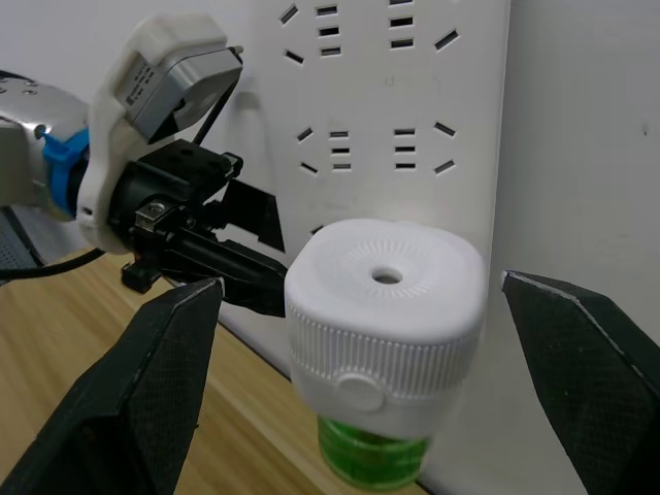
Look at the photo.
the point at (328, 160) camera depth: 16.3 cm.
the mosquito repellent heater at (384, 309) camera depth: 10.1 cm.
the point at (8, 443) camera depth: 37.2 cm.
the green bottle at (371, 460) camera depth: 12.5 cm.
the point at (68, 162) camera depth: 18.5 cm.
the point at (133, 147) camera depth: 17.8 cm.
